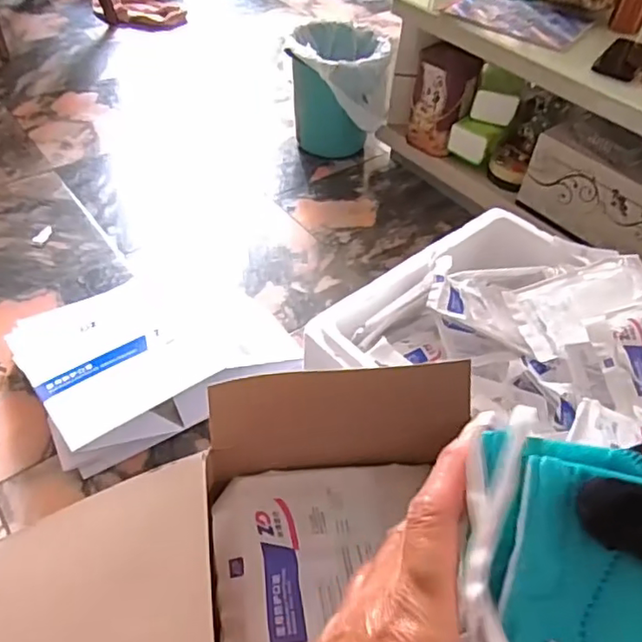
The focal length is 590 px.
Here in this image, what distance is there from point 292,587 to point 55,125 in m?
1.569

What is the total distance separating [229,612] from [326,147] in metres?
1.268

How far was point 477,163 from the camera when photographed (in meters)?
1.316

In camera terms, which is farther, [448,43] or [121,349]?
[448,43]

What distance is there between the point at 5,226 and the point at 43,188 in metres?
0.142

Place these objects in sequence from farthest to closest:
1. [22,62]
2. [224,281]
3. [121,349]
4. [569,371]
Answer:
1. [22,62]
2. [224,281]
3. [121,349]
4. [569,371]

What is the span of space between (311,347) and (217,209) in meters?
0.751

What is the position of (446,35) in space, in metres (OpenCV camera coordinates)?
(0.263, -0.600, 1.230)

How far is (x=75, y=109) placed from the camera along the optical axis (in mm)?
1651

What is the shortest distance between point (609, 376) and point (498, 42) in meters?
0.748

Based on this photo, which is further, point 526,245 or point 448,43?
point 448,43

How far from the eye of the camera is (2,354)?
41.70 inches

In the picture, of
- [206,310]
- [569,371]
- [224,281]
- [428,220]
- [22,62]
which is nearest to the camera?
[569,371]

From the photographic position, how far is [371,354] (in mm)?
744

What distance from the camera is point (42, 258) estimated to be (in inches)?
49.64

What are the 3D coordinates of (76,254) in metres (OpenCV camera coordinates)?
(-0.528, -0.144, 1.268)

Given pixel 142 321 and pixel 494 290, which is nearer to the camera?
pixel 494 290

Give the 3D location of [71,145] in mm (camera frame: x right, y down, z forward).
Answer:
(-652, -459, 1531)

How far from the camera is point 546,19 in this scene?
1.183 metres

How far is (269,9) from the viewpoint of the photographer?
222.7 centimetres

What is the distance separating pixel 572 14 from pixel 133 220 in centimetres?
105.7

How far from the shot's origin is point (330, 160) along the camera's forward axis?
1492 millimetres

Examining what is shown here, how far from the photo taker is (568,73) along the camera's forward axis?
3.596 feet
